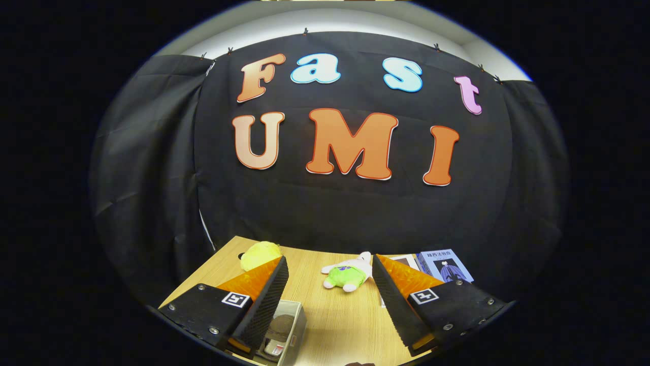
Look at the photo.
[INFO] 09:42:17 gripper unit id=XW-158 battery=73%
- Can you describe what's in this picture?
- A fisheye view shows my two gripper fingers over a table with a few toys and books, in front of a black curtain with colourful letters on it.
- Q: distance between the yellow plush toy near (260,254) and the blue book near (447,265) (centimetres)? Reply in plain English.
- In the real scene, the yellow plush toy near (260,254) and the blue book near (447,265) are separated by 68.3 cm, point to point.
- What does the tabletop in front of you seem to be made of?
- Light-coloured wood
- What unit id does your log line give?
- XW-158
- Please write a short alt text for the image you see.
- Gripper fingers reaching over a tabletop of small items before a decorated dark backdrop.
